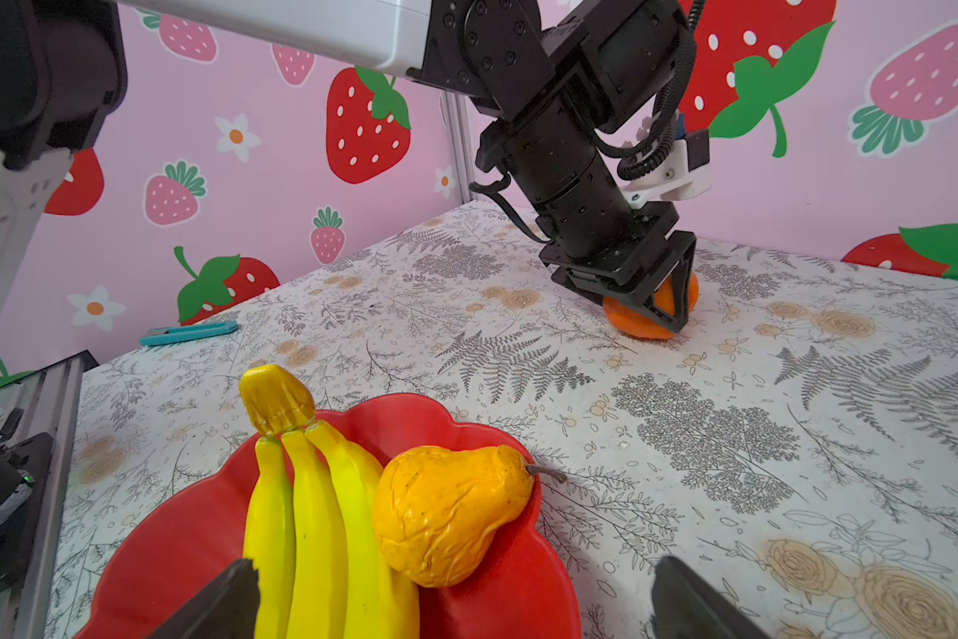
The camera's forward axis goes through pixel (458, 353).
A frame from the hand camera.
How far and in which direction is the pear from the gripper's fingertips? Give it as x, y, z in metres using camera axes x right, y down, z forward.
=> [-0.003, 0.024, 0.102]
